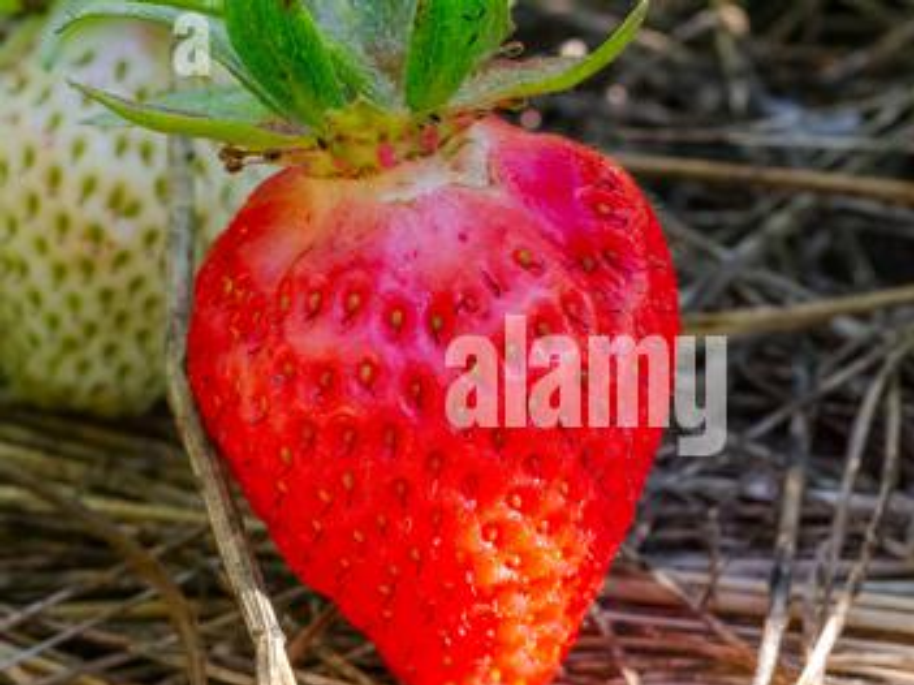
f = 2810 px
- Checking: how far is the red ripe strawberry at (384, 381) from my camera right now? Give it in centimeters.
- Approximately 20.7 centimeters
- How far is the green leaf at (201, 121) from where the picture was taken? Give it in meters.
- Approximately 0.203 meters
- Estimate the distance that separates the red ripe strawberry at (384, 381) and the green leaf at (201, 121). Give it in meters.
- Approximately 0.023 meters
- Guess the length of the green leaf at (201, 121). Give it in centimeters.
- Approximately 1.8 centimeters
